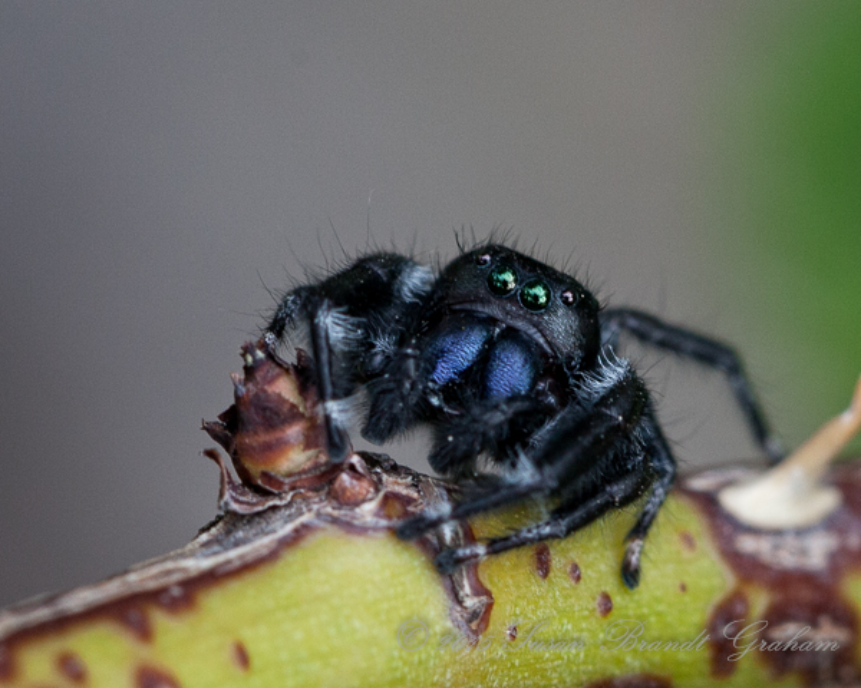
the depth at the black spider seen at (x=502, y=386), in cm?
3.2
